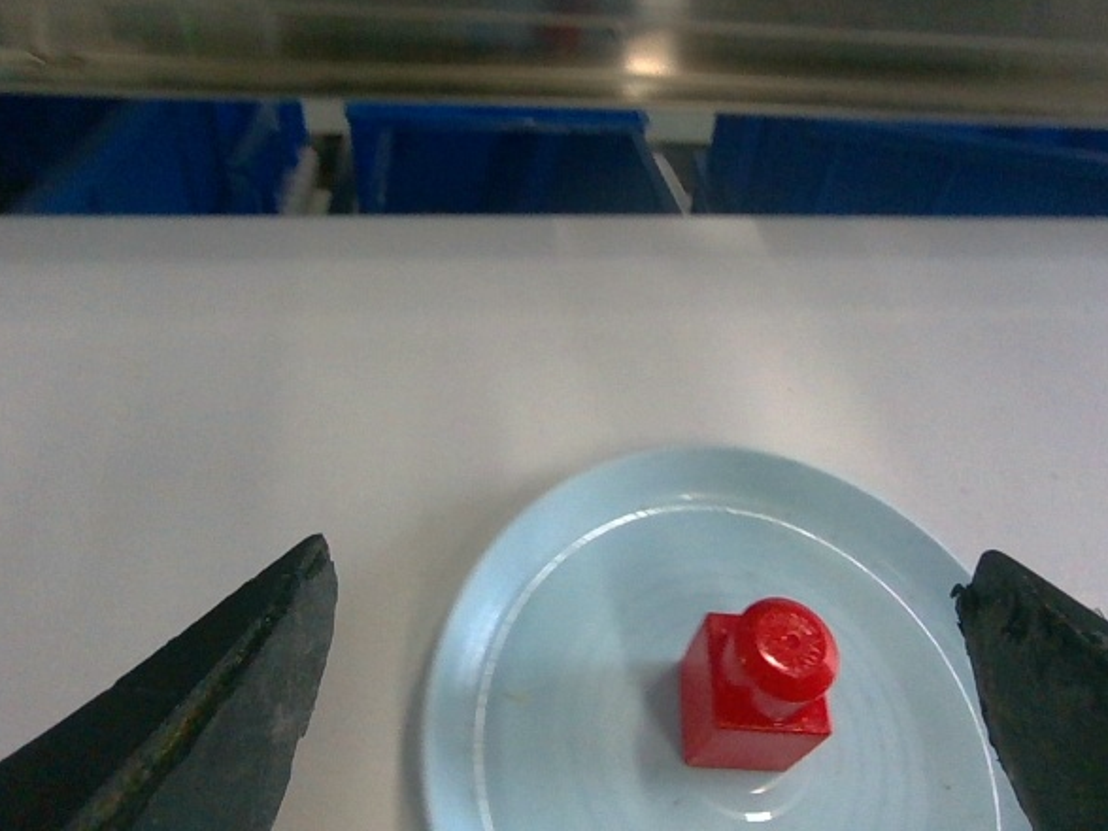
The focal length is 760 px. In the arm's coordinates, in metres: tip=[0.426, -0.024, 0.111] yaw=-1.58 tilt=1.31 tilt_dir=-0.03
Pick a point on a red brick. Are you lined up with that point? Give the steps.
Red brick: at (761, 686)
Spot straight below the gripper: below the picture
Error right in the picture ≈ 0.041 m
Error up in the picture ≈ 0.022 m
Picture right, in the arm's axes = (cos(yaw), sin(yaw)) = (cos(-1.58), sin(-1.58)) = (-0.009, -1.000)
Picture up, in the arm's axes = (-sin(yaw), cos(yaw)) = (1.000, -0.009)
Move = error right * picture right + error up * picture up = 0.041 * (-0.009, -1.000) + 0.022 * (1.000, -0.009) = (0.022, -0.041) m
Goal = tip + move = (0.426, -0.024) + (0.022, -0.041) = (0.448, -0.065) m
Distance to move = sqrt(0.022^2 + (-0.041)^2) = 0.047 m
Lined up (within 0.02 m)? 0.047 >= 0.02, so no
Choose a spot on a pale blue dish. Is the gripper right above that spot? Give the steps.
Pale blue dish: at (533, 661)
Spot straight below the gripper: below the picture
Error right in the picture ≈ -0.013 m
Error up in the picture ≈ 0.049 m
Picture right, in the arm's axes = (cos(yaw), sin(yaw)) = (cos(-1.58), sin(-1.58)) = (-0.009, -1.000)
Picture up, in the arm's axes = (-sin(yaw), cos(yaw)) = (1.000, -0.009)
Move = error right * picture right + error up * picture up = -0.013 * (-0.009, -1.000) + 0.049 * (1.000, -0.009) = (0.049, 0.013) m
Goal = tip + move = (0.426, -0.024) + (0.049, 0.013) = (0.475, -0.011) m
Distance to move = sqrt(0.049^2 + 0.013^2) = 0.051 m
Lined up (within 0.02 m)? 0.051 >= 0.02, so no
